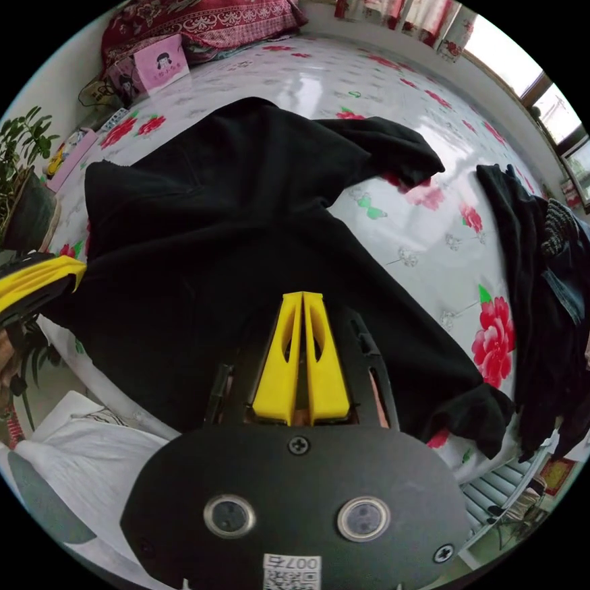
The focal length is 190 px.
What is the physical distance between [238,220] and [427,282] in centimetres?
29.9

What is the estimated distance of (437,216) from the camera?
291 mm

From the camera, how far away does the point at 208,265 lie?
21.5 centimetres

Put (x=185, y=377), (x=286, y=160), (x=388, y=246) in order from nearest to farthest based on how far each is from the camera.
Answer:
(x=185, y=377)
(x=286, y=160)
(x=388, y=246)

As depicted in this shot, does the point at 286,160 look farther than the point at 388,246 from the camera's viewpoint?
No

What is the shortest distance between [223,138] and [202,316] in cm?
31.2

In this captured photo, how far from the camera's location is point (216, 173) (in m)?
0.26

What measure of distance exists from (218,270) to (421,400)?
335mm

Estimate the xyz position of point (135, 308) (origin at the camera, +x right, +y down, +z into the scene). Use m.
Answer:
(-0.211, 0.016, 0.194)

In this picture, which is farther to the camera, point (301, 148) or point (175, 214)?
point (301, 148)

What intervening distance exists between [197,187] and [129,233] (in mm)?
122

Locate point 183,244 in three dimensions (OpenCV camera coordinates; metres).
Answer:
(-0.132, -0.061, 0.198)

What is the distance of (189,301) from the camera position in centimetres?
21.1

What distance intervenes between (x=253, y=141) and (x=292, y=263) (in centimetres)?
23.4

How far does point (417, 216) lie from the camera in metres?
0.29

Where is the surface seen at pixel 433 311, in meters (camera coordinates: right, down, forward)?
(0.226, 0.025, 0.258)

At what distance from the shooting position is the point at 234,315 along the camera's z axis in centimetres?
21.5

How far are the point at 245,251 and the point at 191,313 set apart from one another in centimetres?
10.1

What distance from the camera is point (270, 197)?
0.23 metres

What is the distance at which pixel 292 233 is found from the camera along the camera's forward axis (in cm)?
22.8

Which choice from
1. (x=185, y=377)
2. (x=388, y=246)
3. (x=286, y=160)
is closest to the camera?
(x=185, y=377)

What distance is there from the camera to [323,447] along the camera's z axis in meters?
0.04
